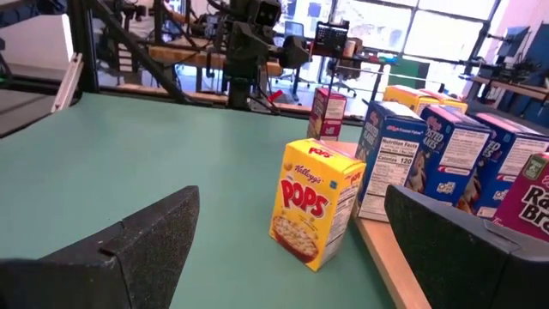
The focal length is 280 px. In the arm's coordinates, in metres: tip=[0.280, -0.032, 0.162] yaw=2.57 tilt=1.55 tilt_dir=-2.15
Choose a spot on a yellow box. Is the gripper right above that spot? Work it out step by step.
Yellow box: pixel (321, 172)
Spot straight below the gripper: below the picture
Gap right in the picture ≈ 0.041 m
Gap up in the picture ≈ 0.150 m
Picture right, in the arm's axes = (cos(yaw), sin(yaw)) = (cos(2.57), sin(2.57)) = (-0.841, 0.541)
Picture up, in the arm's axes = (-sin(yaw), cos(yaw)) = (-0.541, -0.841)
Move = gap right × picture right + gap up × picture up = 0.041 × (-0.841, 0.541) + 0.150 × (-0.541, -0.841) = (-0.116, -0.104) m
New position = tip + move = (0.280, -0.032) + (-0.116, -0.104) = (0.164, -0.136) m
Length of the move = √((-0.116)² + (-0.104)²) = 0.156 m
Lined up (within 0.02 m)? 0.156 ≥ 0.02, so no
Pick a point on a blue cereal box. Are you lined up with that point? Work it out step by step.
Blue cereal box: pixel (395, 128)
Spot straight below the gripper: below the picture
Gap right in the picture ≈ 0.109 m
Gap up in the picture ≈ 0.171 m
Picture right, in the arm's axes = (cos(yaw), sin(yaw)) = (cos(2.57), sin(2.57)) = (-0.841, 0.541)
Picture up, in the arm's axes = (-sin(yaw), cos(yaw)) = (-0.541, -0.841)
Move = gap right × picture right + gap up × picture up = 0.109 × (-0.841, 0.541) + 0.171 × (-0.541, -0.841) = (-0.184, -0.085) m
New position = tip + move = (0.280, -0.032) + (-0.184, -0.085) = (0.096, -0.117) m
Length of the move = √((-0.184)² + (-0.085)²) = 0.203 m
Lined up (within 0.02 m)? 0.203 ≥ 0.02, so no
